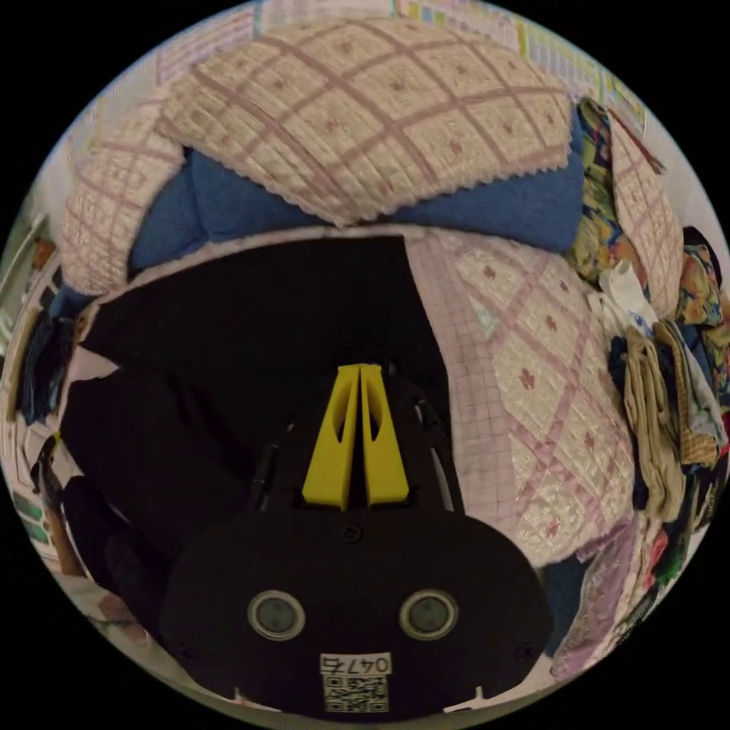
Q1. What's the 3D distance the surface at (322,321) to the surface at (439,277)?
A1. 26.0 centimeters

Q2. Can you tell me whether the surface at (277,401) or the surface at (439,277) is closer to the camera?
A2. the surface at (277,401)

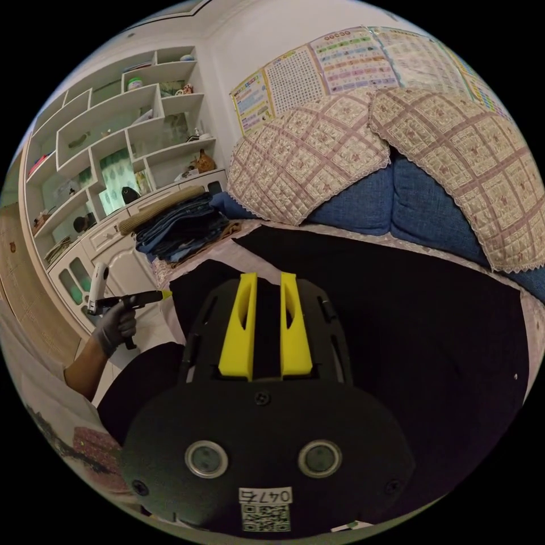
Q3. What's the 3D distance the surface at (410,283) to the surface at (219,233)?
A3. 103.7 centimeters

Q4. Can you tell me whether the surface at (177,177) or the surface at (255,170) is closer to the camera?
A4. the surface at (255,170)

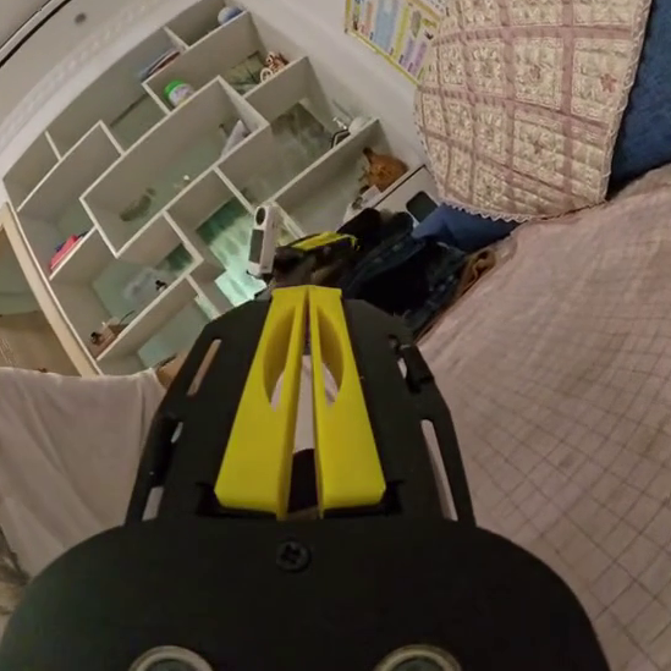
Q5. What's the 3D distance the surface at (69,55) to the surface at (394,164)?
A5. 308.8 centimeters

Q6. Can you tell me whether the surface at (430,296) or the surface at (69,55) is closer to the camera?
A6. the surface at (430,296)

